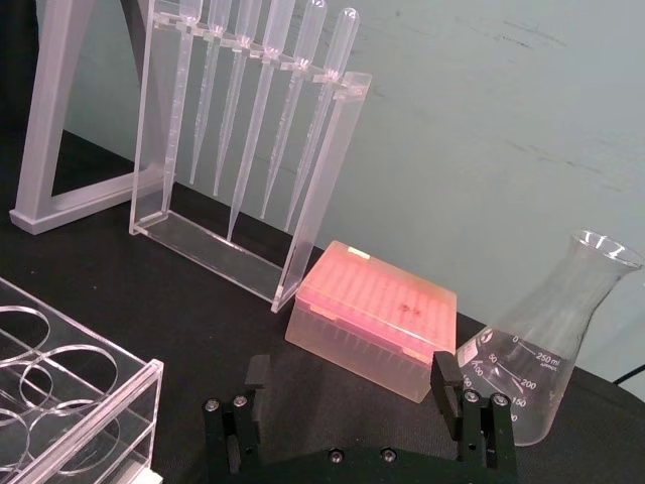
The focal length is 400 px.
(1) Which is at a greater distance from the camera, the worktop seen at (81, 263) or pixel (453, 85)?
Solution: It's pixel (453, 85).
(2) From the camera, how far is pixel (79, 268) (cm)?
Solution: Depth: 30.1 cm.
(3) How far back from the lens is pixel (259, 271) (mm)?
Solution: It's 353 mm away.
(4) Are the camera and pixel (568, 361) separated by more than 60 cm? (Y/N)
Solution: N.
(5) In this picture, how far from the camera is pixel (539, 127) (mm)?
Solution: It's about 580 mm away.
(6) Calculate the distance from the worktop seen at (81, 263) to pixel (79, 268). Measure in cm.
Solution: ~0.6 cm
